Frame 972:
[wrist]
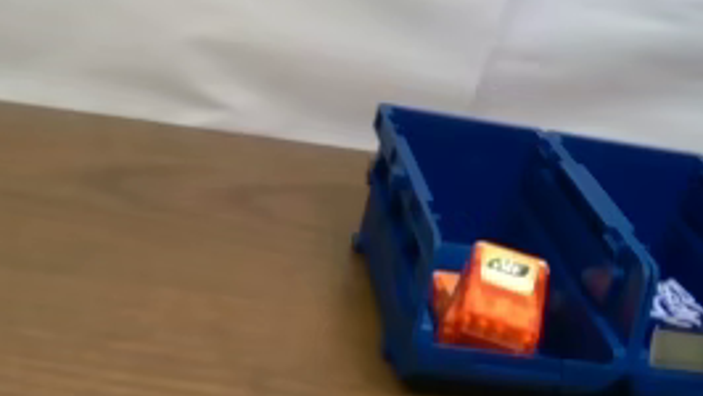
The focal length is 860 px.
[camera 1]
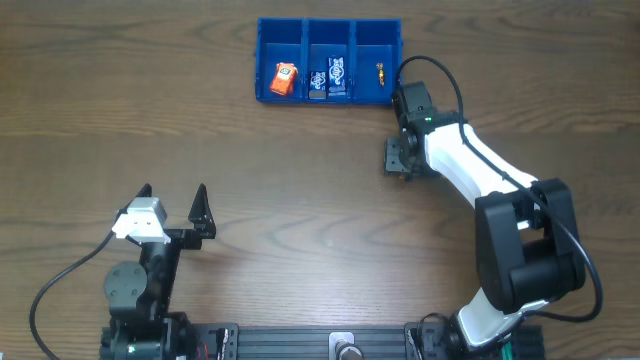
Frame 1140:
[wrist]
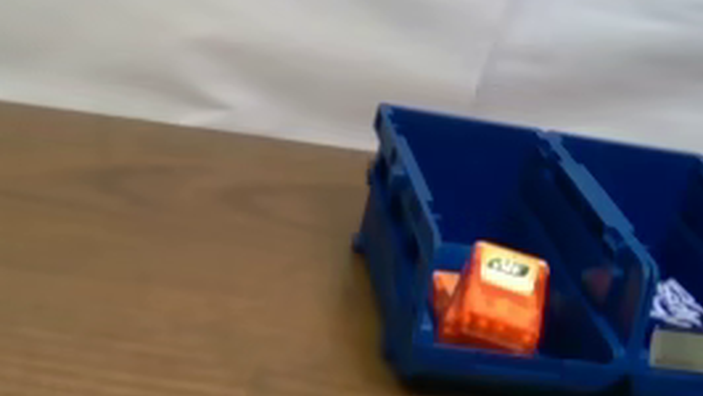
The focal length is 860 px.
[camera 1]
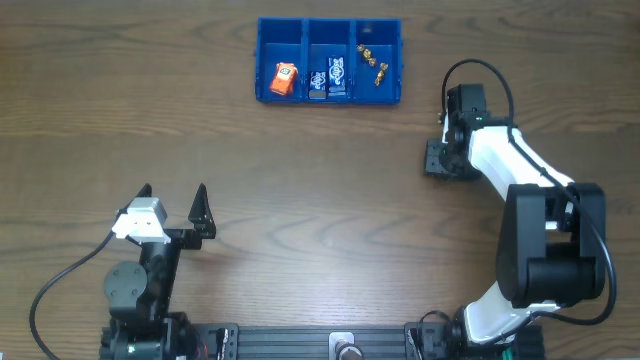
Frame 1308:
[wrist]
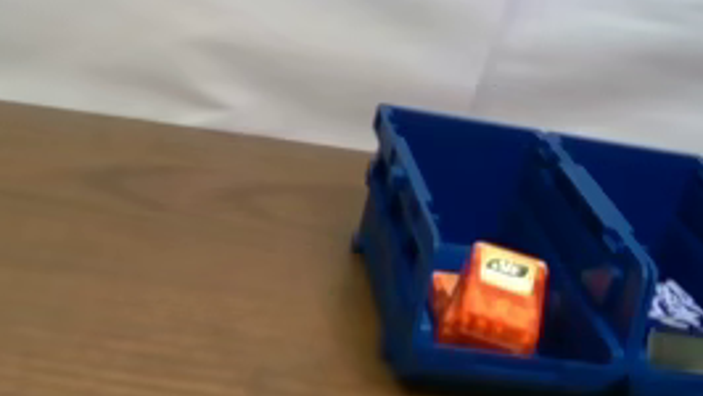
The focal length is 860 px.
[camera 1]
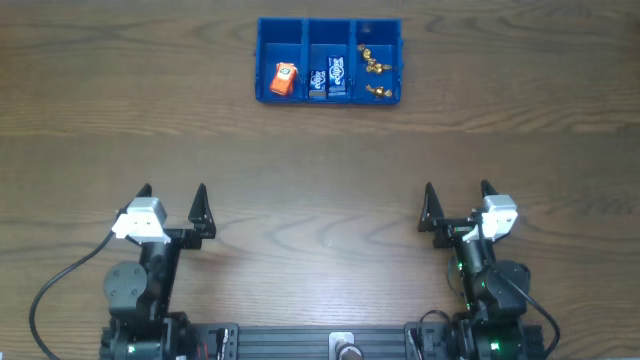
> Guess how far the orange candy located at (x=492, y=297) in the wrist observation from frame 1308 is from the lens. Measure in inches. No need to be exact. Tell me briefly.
Around 16 inches.
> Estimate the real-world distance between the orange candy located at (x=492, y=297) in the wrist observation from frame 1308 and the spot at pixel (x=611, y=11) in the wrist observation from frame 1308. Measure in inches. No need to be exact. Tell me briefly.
~11 inches
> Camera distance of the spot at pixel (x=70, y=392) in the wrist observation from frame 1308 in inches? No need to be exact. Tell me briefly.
Roughly 14 inches from the viewpoint.
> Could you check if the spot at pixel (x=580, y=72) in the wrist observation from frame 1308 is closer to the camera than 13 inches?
Nope.
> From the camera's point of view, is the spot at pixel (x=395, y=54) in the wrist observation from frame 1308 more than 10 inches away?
Yep.
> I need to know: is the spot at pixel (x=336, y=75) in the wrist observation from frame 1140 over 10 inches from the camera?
Yep.
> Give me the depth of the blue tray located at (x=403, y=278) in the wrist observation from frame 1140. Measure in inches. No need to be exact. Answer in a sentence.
The camera is 16 inches from the blue tray located at (x=403, y=278) in the wrist observation from frame 1140.
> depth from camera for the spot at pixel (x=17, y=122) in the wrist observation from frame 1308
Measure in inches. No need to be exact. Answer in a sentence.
It's about 22 inches away.
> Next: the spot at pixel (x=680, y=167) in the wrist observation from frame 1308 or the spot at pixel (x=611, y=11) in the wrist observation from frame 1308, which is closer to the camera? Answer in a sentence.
That's the spot at pixel (x=680, y=167) in the wrist observation from frame 1308.
